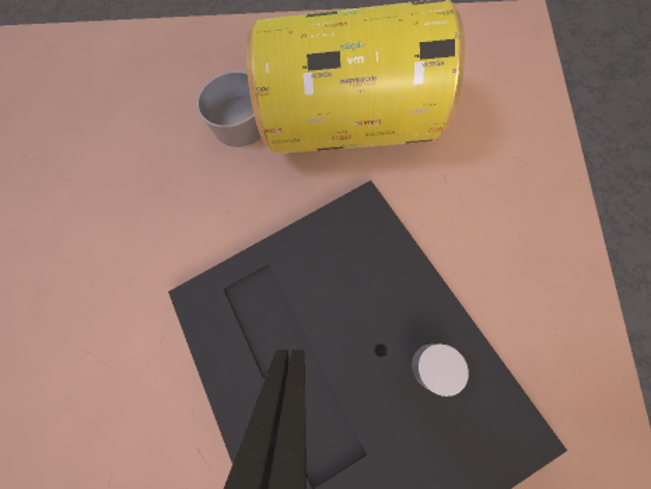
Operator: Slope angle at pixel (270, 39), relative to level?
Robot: 6 degrees
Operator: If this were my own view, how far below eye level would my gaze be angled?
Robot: 71 degrees
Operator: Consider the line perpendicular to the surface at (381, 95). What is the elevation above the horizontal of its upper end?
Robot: 34 degrees
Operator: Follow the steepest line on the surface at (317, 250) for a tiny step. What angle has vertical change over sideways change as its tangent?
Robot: 0 degrees
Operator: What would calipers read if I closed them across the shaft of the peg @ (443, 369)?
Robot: 2 centimetres
